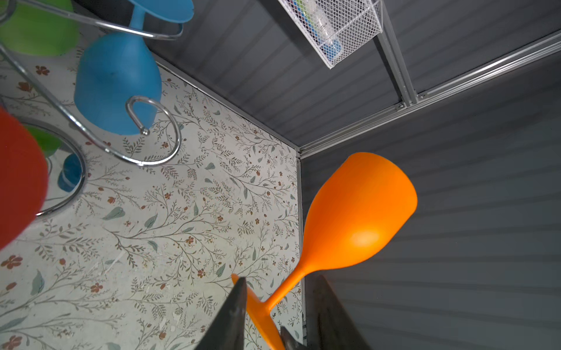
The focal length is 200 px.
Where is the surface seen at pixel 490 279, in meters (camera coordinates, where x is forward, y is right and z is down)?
(0.445, 0.476, 0.221)

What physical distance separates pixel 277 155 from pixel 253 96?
0.220 metres

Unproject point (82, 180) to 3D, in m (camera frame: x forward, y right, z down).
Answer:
(0.332, -0.335, 0.008)

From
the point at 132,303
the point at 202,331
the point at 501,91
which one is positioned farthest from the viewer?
the point at 501,91

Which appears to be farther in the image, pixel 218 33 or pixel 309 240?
pixel 218 33

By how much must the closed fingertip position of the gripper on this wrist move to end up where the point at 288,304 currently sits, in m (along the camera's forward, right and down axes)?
(0.525, 0.026, 0.331)

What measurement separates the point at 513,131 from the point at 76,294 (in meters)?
0.953

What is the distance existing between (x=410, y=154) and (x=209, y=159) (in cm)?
62.0

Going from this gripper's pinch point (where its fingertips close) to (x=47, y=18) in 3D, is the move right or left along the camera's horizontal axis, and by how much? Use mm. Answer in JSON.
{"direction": "left", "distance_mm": 224}

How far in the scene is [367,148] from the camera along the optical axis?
74.1 cm

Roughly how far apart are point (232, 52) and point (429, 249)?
724 mm

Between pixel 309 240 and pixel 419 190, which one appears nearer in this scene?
pixel 309 240

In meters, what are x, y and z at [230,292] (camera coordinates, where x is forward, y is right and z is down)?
(0.081, -0.021, 0.045)

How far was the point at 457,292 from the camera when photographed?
1.560 ft

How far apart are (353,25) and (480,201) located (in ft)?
1.652

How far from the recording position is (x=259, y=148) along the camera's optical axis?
0.698m

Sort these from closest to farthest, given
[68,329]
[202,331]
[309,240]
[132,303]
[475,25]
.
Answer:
[309,240]
[68,329]
[132,303]
[202,331]
[475,25]

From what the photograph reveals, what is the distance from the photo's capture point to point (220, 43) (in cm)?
49.8

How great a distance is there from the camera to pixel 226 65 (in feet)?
1.820

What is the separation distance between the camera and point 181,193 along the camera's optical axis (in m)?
0.463

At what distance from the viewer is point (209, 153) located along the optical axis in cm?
54.5

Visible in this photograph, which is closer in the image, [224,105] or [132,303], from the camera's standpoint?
[132,303]

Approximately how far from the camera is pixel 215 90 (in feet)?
2.091

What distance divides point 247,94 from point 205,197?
13.61 inches

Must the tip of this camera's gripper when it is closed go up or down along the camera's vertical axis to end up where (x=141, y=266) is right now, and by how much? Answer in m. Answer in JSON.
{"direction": "down", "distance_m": 0.112}

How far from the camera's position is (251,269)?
1.809ft

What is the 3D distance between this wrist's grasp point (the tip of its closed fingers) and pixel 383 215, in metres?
0.115
